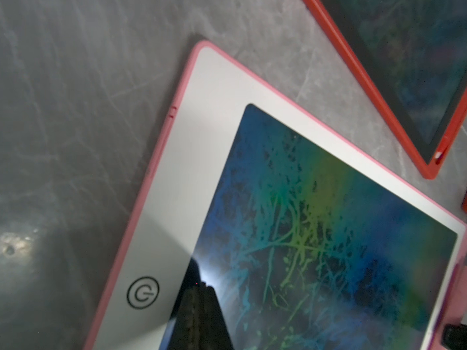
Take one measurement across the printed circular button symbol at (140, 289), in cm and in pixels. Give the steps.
Real size ≈ 1.1 cm
Opposite edges: (133, 282), (152, 302)
Apparent size = √((152 − 133)² + (302 − 282)²) = 28 px
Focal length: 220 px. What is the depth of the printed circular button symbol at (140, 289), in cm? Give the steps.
Depth = focal length × real size / apparent size = 220 × 1.1 / 28 = 8.6 cm
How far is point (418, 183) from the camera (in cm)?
15.0
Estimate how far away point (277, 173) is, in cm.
10.1
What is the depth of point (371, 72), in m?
0.118
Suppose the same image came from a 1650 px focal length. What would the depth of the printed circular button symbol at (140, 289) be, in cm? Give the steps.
Depth = focal length × real size / apparent size = 1650 × 1.1 / 28 = 64.8 cm
